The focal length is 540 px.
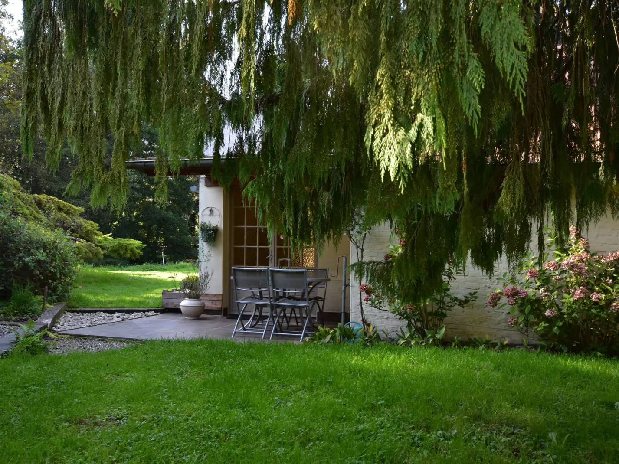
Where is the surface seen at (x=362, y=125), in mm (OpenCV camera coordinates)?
(245, -494, 2502)

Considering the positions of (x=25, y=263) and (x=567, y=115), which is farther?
(x=25, y=263)

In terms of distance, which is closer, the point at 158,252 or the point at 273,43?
the point at 273,43

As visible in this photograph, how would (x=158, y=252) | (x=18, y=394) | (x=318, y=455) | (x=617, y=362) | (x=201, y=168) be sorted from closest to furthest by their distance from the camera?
(x=318, y=455) < (x=18, y=394) < (x=617, y=362) < (x=201, y=168) < (x=158, y=252)

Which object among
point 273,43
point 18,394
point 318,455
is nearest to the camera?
point 273,43

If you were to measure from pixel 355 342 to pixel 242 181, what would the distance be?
3.61 meters

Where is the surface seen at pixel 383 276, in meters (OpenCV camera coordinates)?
(0.43, 0.26, 3.17)

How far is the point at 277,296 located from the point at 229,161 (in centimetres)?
436

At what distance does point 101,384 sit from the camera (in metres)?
4.36

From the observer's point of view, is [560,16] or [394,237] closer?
[560,16]

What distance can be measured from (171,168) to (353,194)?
99 centimetres

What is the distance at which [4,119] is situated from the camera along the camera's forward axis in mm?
15267

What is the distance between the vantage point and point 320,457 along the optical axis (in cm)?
305

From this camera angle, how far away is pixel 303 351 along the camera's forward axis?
553 centimetres

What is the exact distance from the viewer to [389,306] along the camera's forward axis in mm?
6281

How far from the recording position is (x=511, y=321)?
5.82 m

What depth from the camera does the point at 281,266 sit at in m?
9.18

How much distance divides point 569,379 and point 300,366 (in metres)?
2.24

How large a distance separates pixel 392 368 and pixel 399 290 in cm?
182

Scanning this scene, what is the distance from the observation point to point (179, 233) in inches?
1108

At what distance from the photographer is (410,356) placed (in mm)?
5194

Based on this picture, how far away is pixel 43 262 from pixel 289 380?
667 centimetres

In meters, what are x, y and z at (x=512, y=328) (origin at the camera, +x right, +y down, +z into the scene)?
(2.31, 1.09, 6.14)
